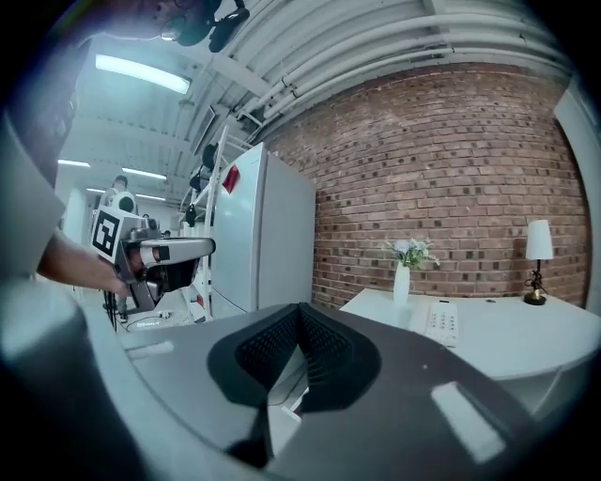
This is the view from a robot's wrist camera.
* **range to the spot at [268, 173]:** 68 cm.
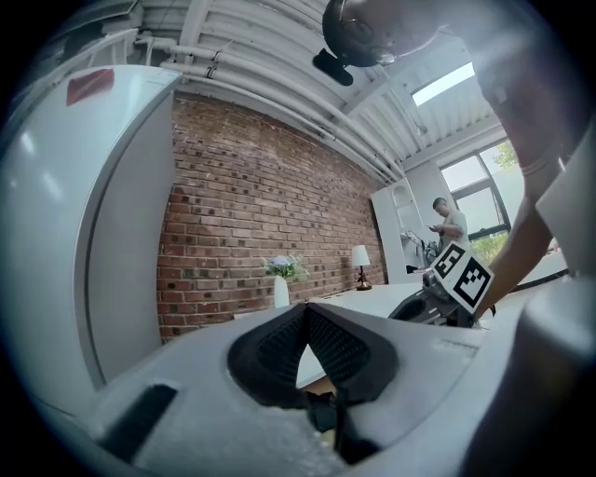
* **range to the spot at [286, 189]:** 108 cm.
